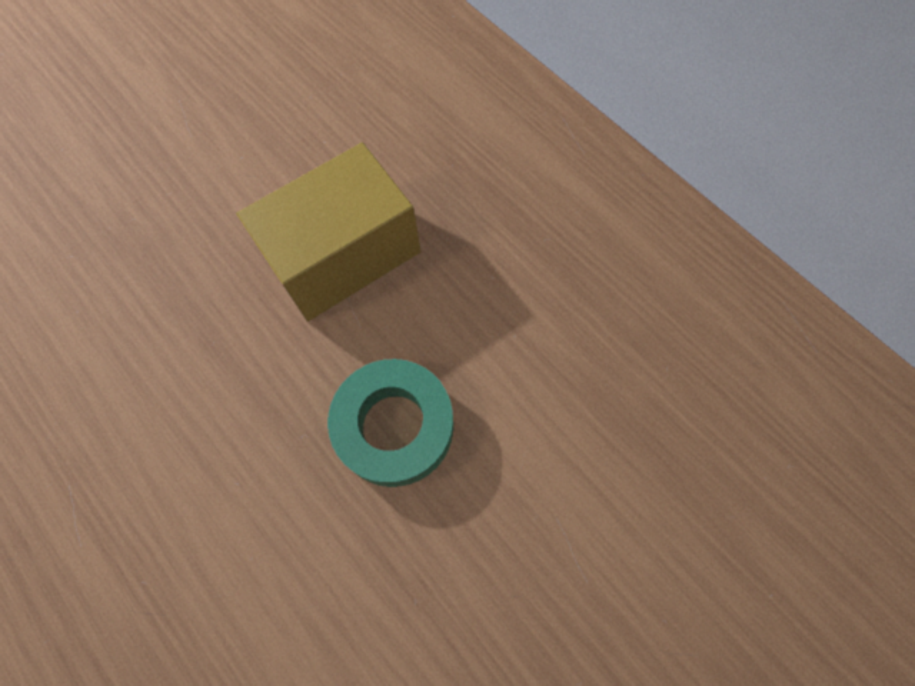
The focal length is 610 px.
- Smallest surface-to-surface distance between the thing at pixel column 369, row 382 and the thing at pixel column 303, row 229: 46 mm
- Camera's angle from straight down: 21°
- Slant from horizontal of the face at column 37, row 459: 0°
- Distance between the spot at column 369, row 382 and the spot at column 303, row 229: 82 mm
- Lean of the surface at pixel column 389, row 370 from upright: 90°
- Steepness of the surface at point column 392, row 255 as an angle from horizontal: 90°
